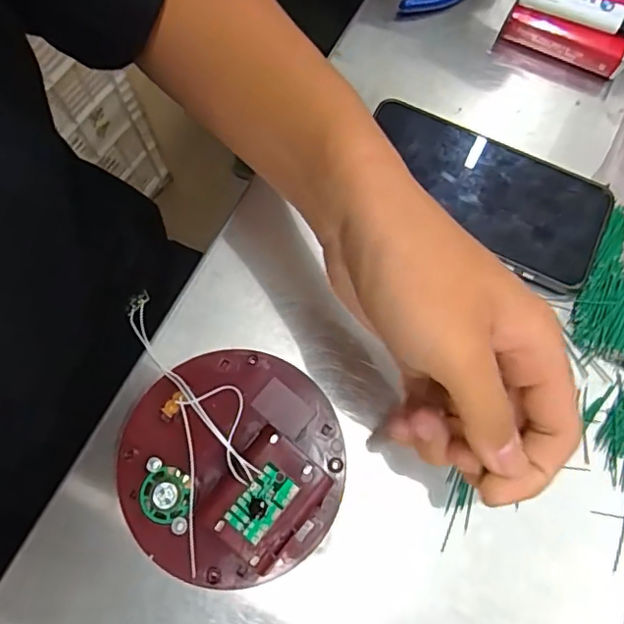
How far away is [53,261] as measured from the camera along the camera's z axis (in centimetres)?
34.5

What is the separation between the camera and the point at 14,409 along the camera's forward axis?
13.85 inches

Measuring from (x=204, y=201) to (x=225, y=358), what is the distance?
92.8cm

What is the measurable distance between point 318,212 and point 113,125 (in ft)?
2.697

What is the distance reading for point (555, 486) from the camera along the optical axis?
1.018 ft

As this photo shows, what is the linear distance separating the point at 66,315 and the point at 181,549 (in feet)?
0.550

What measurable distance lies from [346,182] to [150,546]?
214 millimetres

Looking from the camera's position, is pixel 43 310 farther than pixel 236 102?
Yes

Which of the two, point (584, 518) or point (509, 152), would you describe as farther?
point (509, 152)

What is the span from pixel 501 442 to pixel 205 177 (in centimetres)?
104.7

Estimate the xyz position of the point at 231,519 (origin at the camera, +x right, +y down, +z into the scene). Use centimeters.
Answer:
(-4.1, 10.4, 27.9)

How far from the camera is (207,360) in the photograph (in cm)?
31.8

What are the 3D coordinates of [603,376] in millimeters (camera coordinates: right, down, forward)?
(172, 38, 327)

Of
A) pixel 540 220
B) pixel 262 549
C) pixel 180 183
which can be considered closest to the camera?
pixel 262 549

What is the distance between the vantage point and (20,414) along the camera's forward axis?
0.353m

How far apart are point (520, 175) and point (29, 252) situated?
1.039 ft

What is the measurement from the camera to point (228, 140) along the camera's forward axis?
302 millimetres

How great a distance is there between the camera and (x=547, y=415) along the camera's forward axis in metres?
0.228

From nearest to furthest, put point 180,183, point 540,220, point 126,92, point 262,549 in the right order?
1. point 262,549
2. point 540,220
3. point 126,92
4. point 180,183

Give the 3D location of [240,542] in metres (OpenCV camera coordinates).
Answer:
(-0.036, 0.114, 0.277)

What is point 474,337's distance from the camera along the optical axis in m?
0.199

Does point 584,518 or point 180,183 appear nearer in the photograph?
point 584,518

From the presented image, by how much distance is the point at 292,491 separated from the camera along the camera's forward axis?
28.4 cm
